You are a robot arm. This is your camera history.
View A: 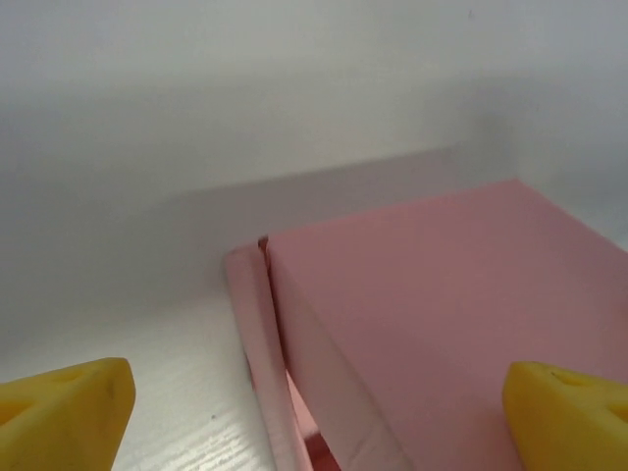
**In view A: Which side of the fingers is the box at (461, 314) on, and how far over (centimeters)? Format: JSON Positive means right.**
{"right_cm": 4.5}

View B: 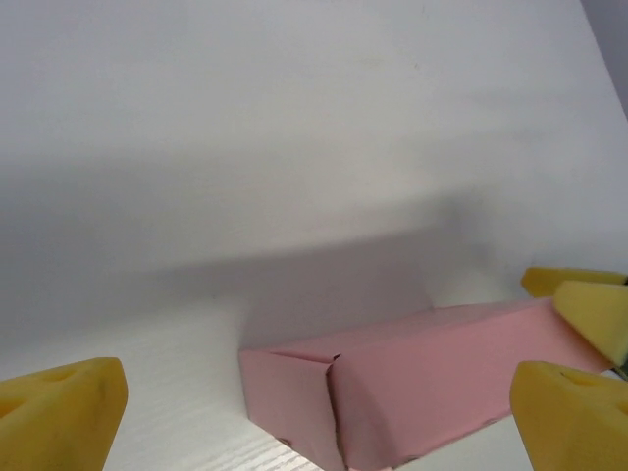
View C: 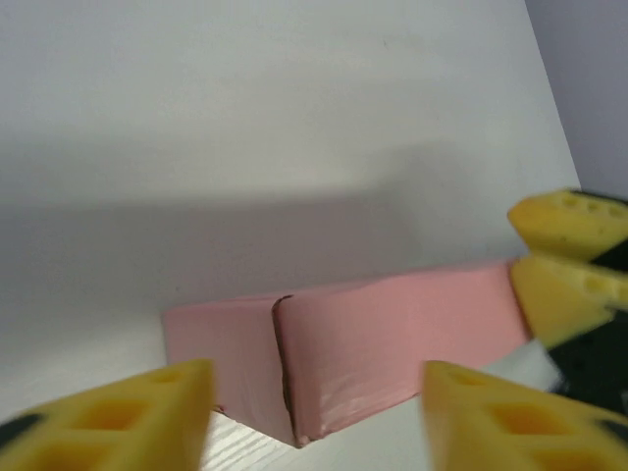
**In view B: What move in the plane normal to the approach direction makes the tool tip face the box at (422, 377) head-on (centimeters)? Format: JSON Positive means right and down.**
{"right_cm": 3.5, "down_cm": 2.8}

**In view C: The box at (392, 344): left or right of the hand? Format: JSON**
{"answer": "right"}

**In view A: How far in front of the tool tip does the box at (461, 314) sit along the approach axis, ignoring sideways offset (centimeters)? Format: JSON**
{"answer_cm": 2.9}

